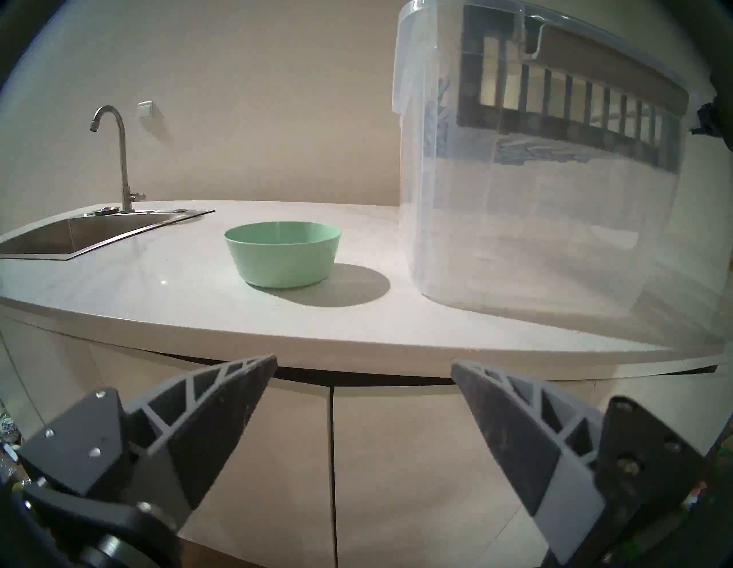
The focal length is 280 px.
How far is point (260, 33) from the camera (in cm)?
91.2
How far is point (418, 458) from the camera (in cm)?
20.4
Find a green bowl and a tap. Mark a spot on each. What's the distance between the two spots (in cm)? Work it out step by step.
Green bowl: pixel (278, 253), depth ≈ 23.5 cm
Tap: pixel (128, 198), depth ≈ 68.6 cm
Difference across the image ≈ 63.2 cm
Depth difference = 68.6 - 23.5 = 45.1 cm
Distance = √(difference across the image² + depth difference²) = √(63.2² + 45.1²) = 77.6 cm
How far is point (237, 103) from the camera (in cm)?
101.9
